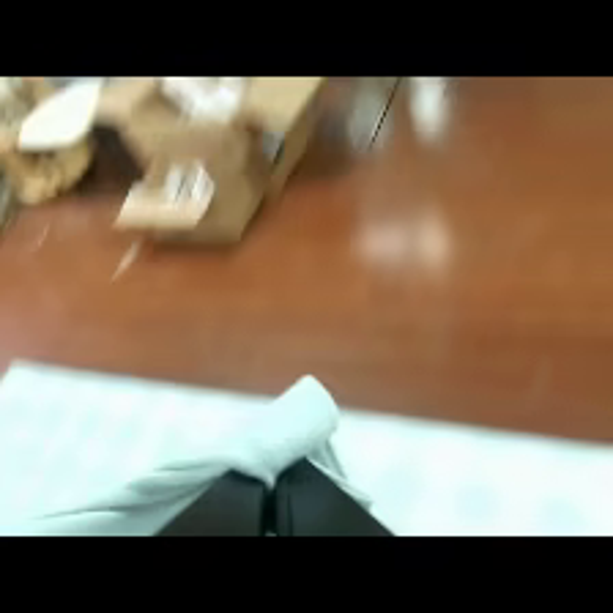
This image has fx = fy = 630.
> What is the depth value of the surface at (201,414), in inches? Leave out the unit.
31.6
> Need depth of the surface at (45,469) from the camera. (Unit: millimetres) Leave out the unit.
838
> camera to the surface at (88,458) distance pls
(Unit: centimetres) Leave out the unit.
82.1
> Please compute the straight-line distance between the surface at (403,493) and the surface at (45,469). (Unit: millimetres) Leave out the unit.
480
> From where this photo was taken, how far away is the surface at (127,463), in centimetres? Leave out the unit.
79.0
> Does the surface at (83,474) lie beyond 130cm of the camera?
nope
